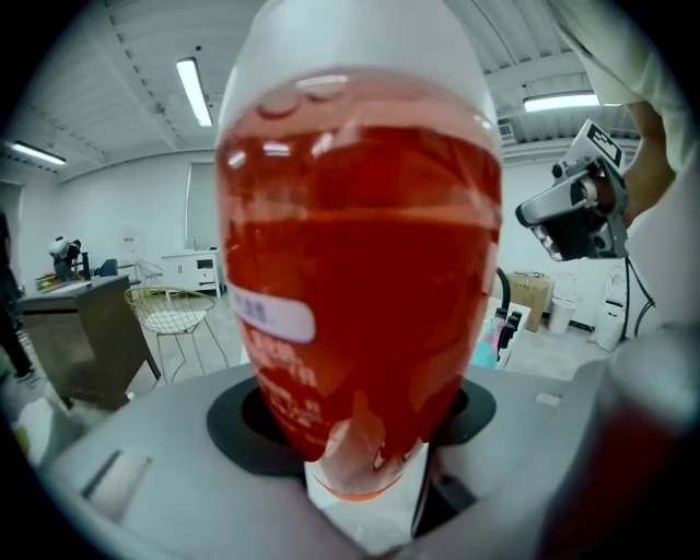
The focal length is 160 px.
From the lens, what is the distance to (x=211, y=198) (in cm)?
223.1

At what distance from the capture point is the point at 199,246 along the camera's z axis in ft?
7.450

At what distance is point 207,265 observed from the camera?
6.751 feet

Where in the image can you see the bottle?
[356, 273]
